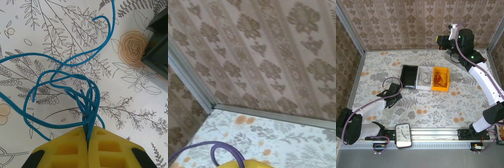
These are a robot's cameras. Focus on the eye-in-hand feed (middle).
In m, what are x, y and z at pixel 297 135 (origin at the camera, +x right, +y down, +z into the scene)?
(0.120, 0.137, 0.634)

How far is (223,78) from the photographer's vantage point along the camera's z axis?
0.78m

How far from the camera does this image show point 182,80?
2.792ft

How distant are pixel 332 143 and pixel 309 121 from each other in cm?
10.3

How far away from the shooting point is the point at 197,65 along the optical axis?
803 millimetres

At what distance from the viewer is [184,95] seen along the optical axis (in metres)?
0.86

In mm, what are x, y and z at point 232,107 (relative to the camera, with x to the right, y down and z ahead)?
(-73, 85, 864)

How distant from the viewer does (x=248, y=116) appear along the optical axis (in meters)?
0.77

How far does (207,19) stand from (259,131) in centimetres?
35.0

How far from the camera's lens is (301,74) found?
1.905 ft

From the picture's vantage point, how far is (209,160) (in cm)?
70.1

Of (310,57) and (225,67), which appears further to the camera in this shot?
(225,67)

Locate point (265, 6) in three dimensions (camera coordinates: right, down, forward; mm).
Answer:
(27, -160, 486)

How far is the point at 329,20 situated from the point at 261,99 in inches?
14.67

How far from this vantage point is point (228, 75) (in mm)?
750

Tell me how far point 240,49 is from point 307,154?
12.42 inches

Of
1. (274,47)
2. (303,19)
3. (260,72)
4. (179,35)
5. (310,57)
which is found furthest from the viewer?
(179,35)

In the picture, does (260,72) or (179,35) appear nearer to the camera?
(260,72)

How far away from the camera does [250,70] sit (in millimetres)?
677

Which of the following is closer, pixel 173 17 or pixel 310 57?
pixel 310 57

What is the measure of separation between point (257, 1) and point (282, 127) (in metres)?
0.36

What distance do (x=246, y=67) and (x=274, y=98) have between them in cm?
12.8

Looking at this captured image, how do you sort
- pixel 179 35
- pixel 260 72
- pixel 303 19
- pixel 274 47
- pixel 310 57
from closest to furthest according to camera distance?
pixel 303 19 → pixel 310 57 → pixel 274 47 → pixel 260 72 → pixel 179 35
